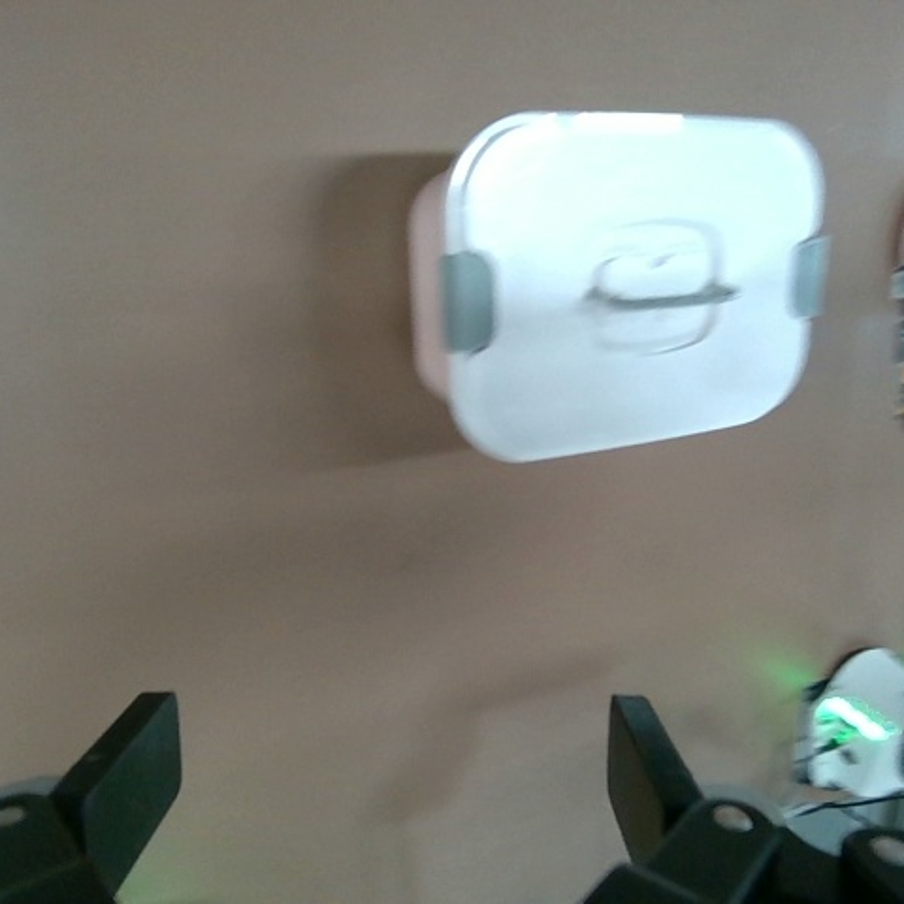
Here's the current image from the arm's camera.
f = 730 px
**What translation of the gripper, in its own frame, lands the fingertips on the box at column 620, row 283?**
right 14.1 cm, up 15.8 cm, forward 38.1 cm

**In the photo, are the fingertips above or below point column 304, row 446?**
below

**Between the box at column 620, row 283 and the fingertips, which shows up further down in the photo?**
the fingertips

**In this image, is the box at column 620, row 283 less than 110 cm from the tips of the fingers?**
yep

